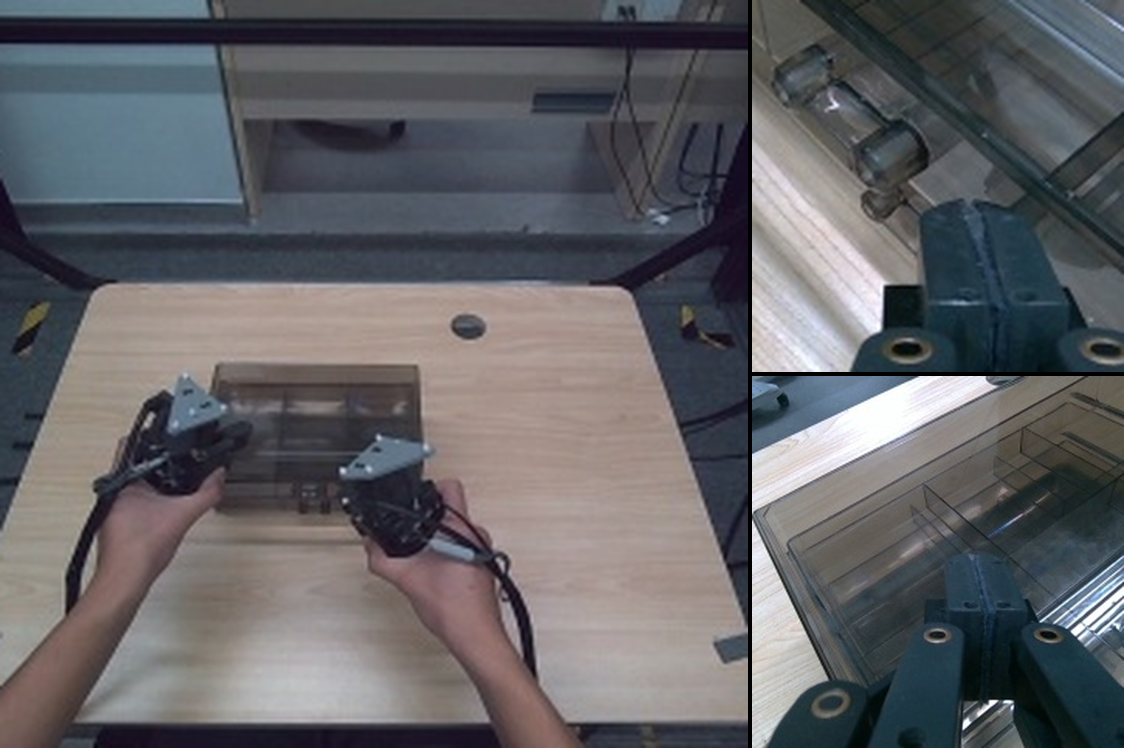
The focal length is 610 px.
The z-distance from the camera to point x=1061, y=309 is 7.6cm.
In camera coordinates, point x=840, y=166 has a depth of 21.5cm.
When point x=778, y=115 and point x=982, y=334 are compared by camera distance, the farther is point x=778, y=115.
Point x=946, y=222 has a depth from the camera of 9.6cm.
Point x=966, y=278 and point x=840, y=166 are 14.1cm apart.
Looking through the camera, point x=840, y=309 is about 18.7cm away.
Point x=982, y=334 and point x=840, y=309 are 11.7cm apart.
